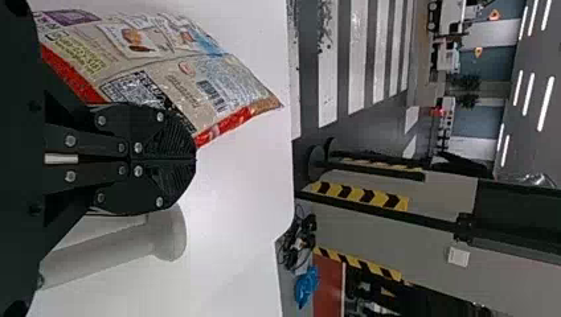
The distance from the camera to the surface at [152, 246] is 0.3 m.
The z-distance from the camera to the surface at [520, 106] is 8.9 m.
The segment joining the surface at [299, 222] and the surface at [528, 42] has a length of 10.9 m.
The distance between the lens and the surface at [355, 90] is 3.2 m.
